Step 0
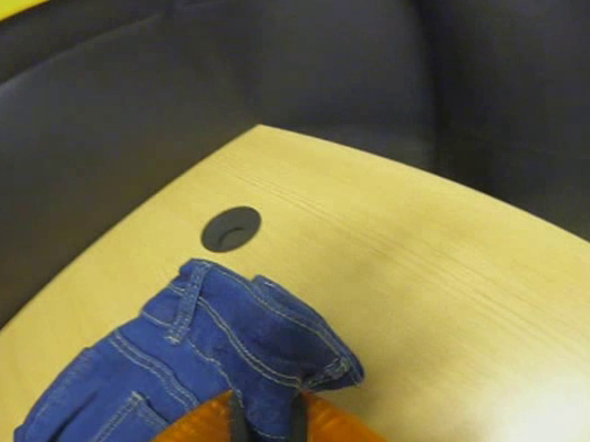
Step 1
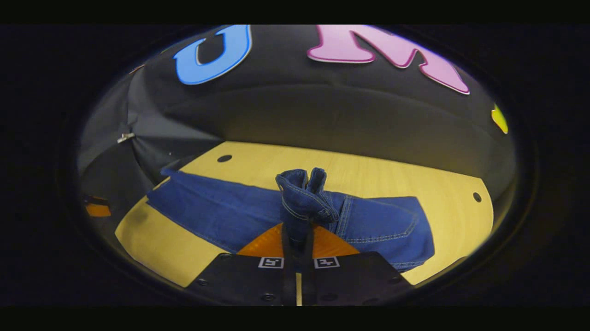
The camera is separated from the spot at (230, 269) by 59mm.
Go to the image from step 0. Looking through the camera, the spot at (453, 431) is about 152mm away.
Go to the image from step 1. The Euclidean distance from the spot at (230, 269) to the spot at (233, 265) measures 5mm.
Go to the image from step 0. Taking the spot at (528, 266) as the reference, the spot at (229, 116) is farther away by 207mm.
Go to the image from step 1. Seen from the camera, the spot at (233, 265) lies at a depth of 63mm.
